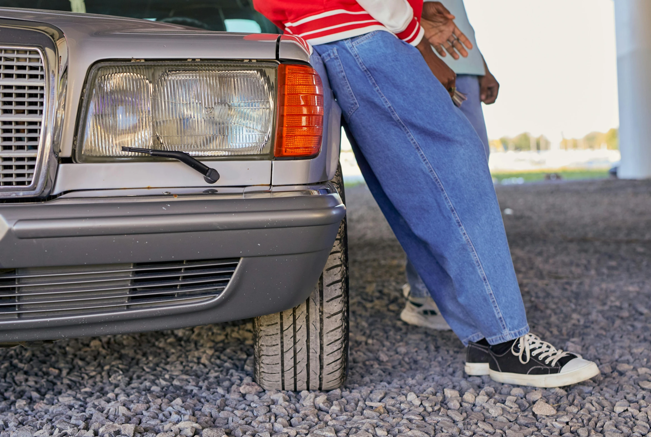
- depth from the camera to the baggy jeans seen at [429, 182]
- About 184.2 cm from the camera.
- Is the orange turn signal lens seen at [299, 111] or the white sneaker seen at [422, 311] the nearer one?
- The closer one is the orange turn signal lens.
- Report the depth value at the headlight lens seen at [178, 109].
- 156.8 cm, roughly.
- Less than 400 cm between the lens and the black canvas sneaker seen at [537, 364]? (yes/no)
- yes
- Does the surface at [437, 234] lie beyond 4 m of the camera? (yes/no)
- no
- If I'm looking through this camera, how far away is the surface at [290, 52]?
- That's 158.5 cm.
